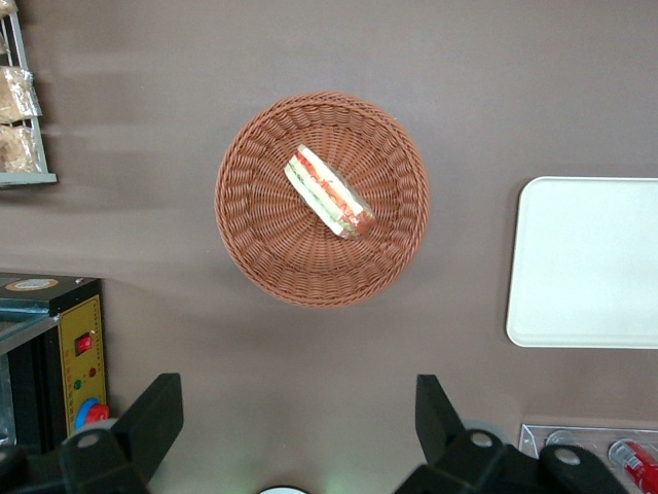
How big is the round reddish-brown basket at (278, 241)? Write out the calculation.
Physical size ≈ 28.8 cm
Edges: (321, 93), (321, 306)
Size in the image = 306 - 93 = 213 px
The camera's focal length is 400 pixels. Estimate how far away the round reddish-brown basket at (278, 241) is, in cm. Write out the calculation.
Depth = focal length × physical size / size in the image = 400 × 28.8 / 213 = 54.1 cm
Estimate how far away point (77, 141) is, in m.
0.585
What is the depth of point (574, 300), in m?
0.617
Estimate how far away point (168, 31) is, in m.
0.554
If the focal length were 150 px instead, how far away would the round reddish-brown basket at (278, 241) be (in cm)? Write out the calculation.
Depth = focal length × physical size / size in the image = 150 × 28.8 / 213 = 20.3 cm
